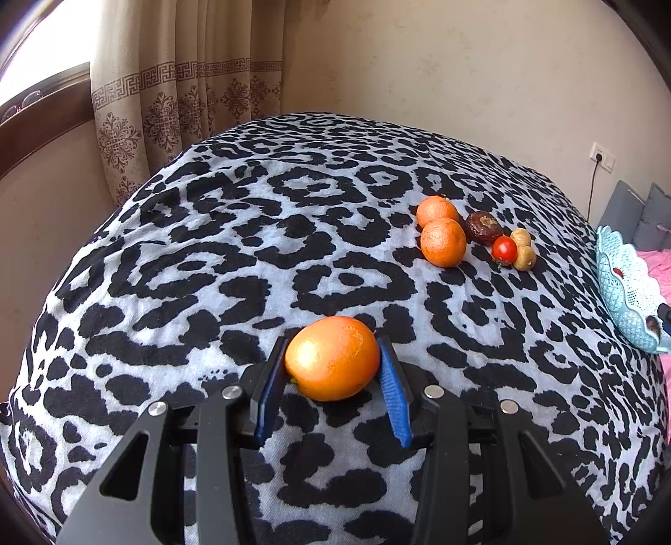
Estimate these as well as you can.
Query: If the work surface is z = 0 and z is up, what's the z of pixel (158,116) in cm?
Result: 4.1
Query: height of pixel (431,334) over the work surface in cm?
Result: 0.0
